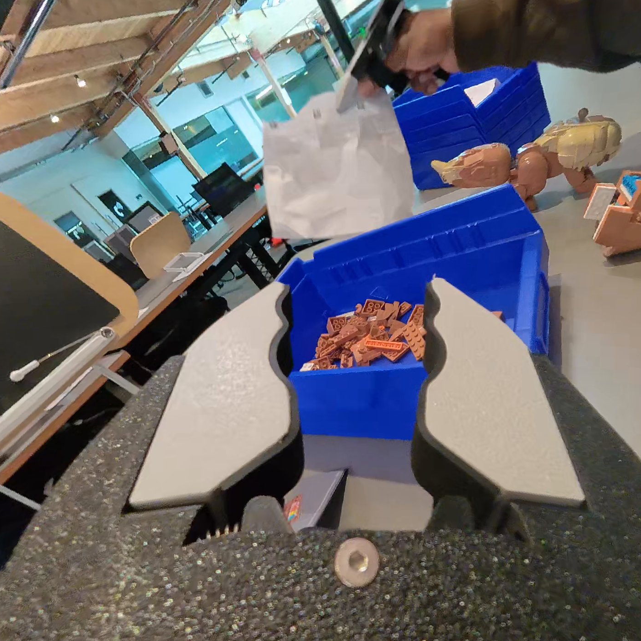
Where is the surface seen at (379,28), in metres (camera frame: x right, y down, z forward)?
(0.071, -0.346, 0.419)

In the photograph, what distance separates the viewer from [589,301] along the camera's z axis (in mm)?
290

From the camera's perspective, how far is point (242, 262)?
2621 millimetres

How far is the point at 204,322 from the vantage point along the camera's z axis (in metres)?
2.334

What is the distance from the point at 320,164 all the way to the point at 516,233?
0.972ft

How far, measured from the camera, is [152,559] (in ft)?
0.190

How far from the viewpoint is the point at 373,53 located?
1.430ft

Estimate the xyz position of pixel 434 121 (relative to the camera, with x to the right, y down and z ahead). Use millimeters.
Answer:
(248, -429, 754)

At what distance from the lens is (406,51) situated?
0.425m

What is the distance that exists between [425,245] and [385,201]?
0.147 m

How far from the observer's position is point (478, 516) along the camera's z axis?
65 millimetres

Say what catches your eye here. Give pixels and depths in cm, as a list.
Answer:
- small brown sub-build [625,214]: 27.4 cm
- blue bin [482,252]: 35.2 cm
- bag [335,166]: 51.0 cm

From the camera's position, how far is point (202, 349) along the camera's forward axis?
9.8cm

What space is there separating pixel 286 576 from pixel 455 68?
537 millimetres

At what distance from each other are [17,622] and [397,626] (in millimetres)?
49
